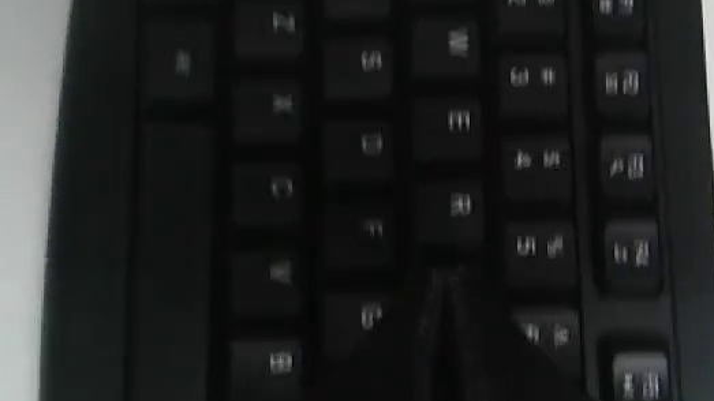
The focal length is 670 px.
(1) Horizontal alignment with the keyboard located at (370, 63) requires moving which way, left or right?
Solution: left
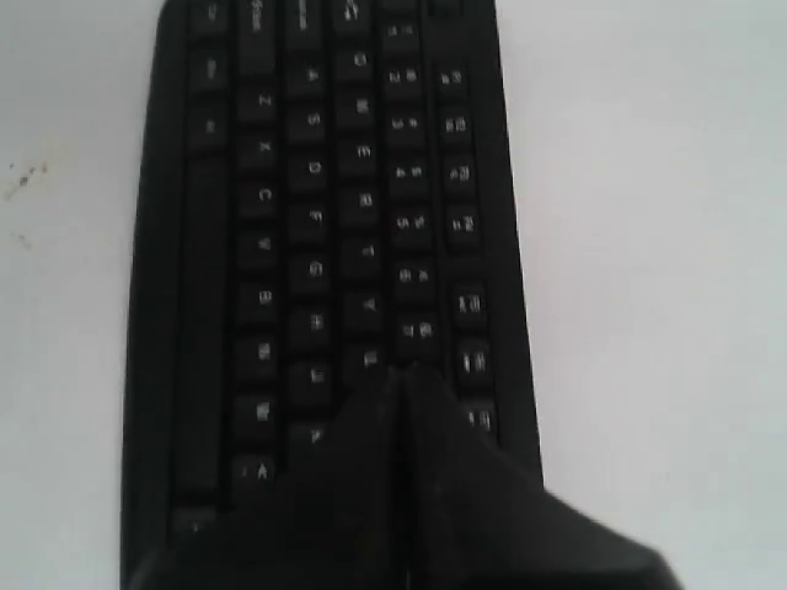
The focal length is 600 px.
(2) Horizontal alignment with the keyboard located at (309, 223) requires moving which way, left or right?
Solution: left
